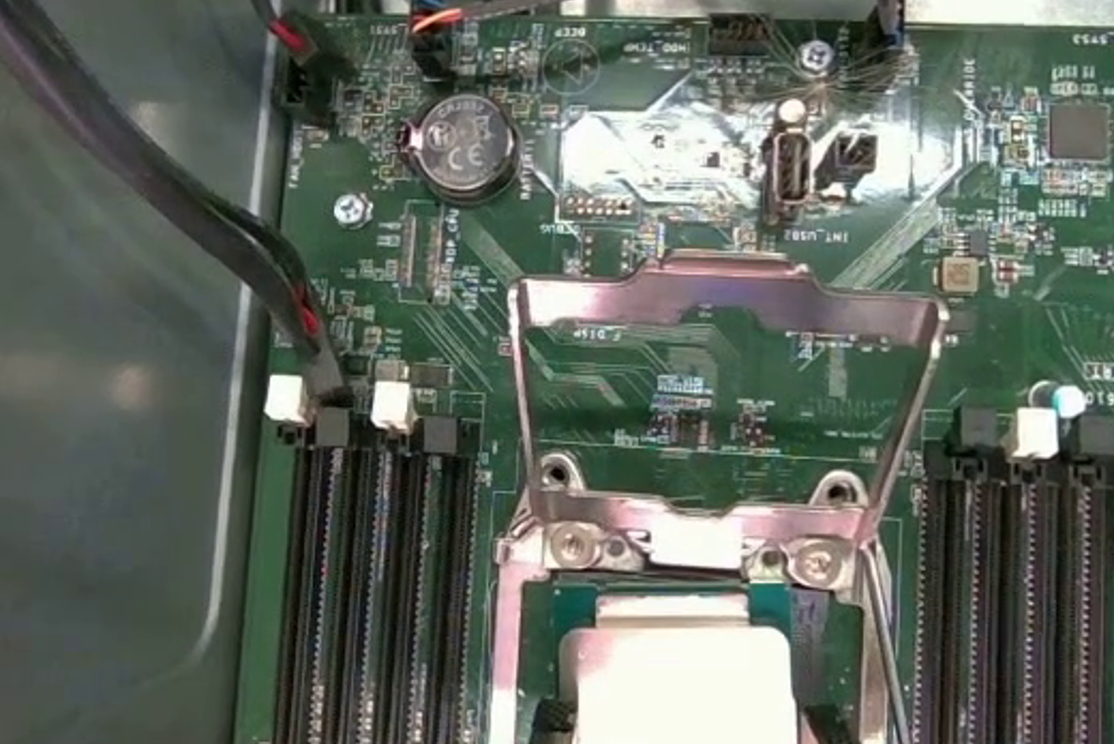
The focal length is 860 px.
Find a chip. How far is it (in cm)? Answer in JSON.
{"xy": [1080, 127], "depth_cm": 16.7}
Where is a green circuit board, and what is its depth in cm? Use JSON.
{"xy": [1033, 153], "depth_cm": 16.8}
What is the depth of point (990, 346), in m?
0.164
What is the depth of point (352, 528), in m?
0.169
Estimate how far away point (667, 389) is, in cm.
16.9
